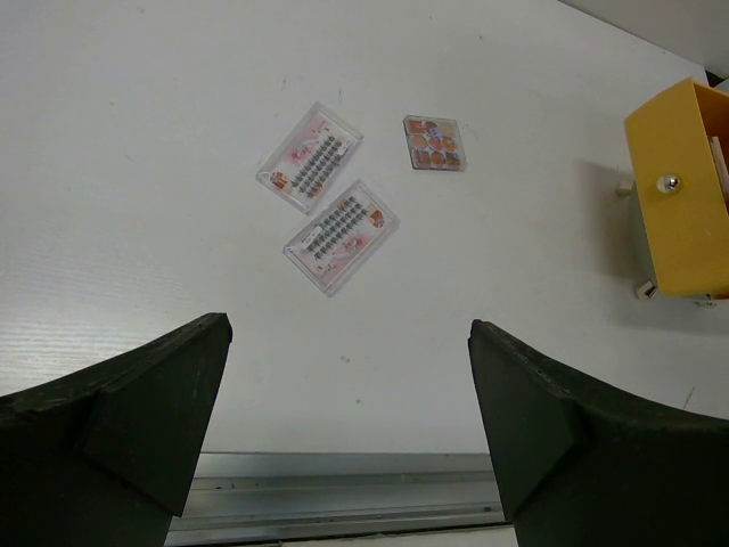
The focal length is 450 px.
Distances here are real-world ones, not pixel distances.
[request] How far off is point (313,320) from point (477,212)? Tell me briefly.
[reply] The distance separating point (477,212) and point (313,320) is roughly 244 mm.
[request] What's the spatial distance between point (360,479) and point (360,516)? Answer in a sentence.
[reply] The real-world distance between point (360,479) and point (360,516) is approximately 32 mm.
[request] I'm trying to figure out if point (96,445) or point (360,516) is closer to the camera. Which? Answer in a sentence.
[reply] Between point (96,445) and point (360,516), the lens is nearest to point (96,445).
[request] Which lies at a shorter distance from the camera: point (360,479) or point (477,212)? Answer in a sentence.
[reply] Of point (360,479) and point (477,212), nearest the camera position is point (360,479).
